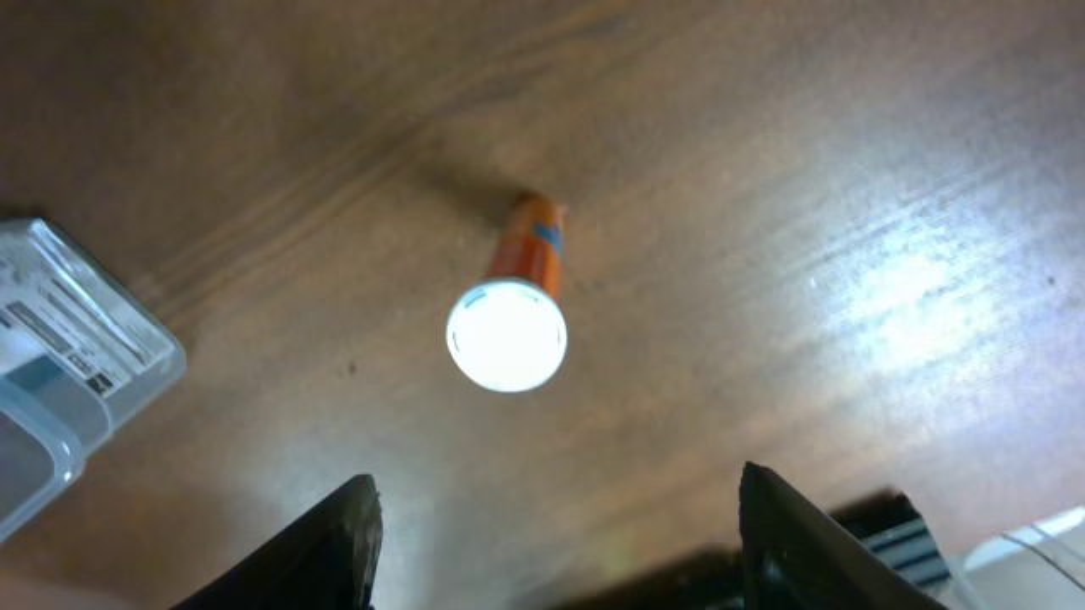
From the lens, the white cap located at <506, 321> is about 6 in away.
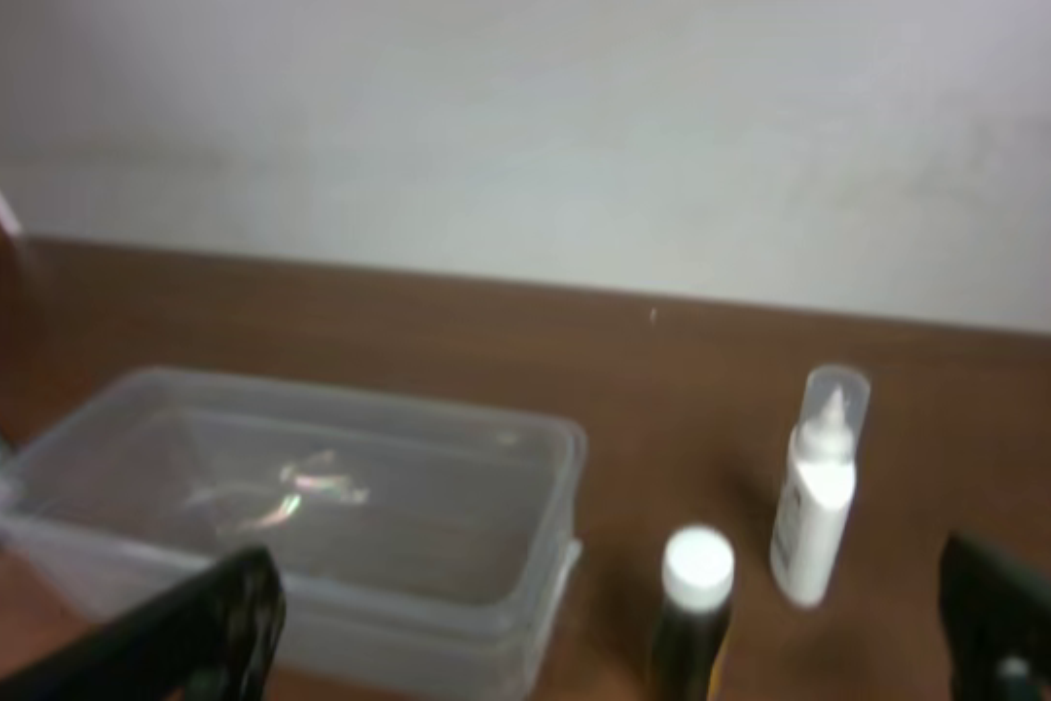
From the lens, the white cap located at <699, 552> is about 11 in away.
